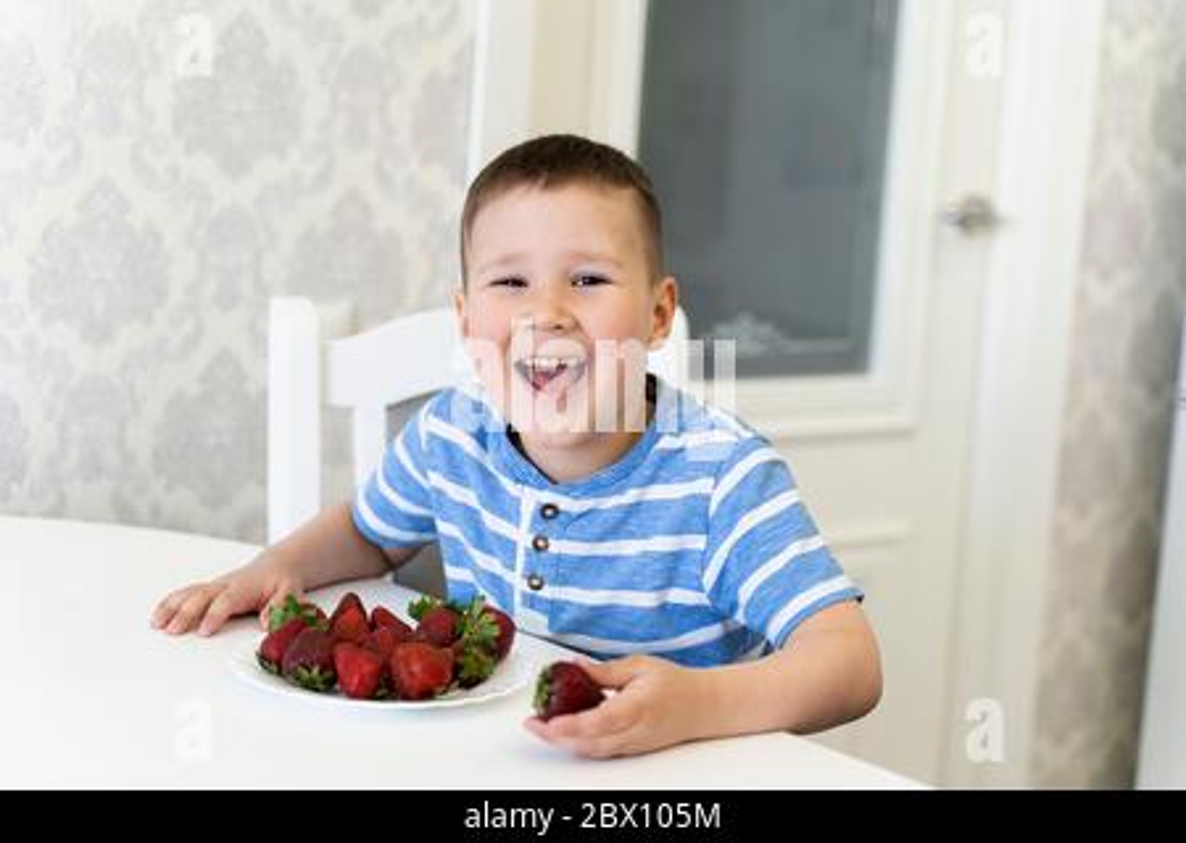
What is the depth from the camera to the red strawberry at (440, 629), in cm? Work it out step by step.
Edges: (416, 626), (458, 626)
True size across the view ≈ 2.5 cm
Apparent size = 458 − 416 = 42 px
Focal length ≈ 1660 px
Distance from the camera = focal length × true size ÷ apparent size = 1660 × 2.5 ÷ 42 = 98.8 cm
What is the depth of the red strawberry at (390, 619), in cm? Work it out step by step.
Edges: (370, 624), (410, 627)
True size across the view ≈ 2.5 cm
Apparent size = √((410 − 370)² + (627 − 624)²) = 40 px
Distance from the camera = focal length × true size ÷ apparent size = 1660 × 2.5 ÷ 40 = 103.8 cm
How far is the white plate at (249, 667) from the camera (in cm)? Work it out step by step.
Edges: (236, 673), (533, 679)
True size across the view ≈ 17.6 cm
Apparent size = √((533 − 236)² + (679 − 673)²) = 297 px
Distance from the camera = focal length × true size ÷ apparent size = 1660 × 17.6 ÷ 297 = 98.4 cm
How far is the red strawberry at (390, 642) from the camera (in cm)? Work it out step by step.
Edges: (379, 655), (406, 629)
True size across the view ≈ 2.2 cm
Apparent size = √((406 − 379)² + (655 − 629)²) = 37 px
Distance from the camera = focal length × true size ÷ apparent size = 1660 × 2.2 ÷ 37 = 98.7 cm
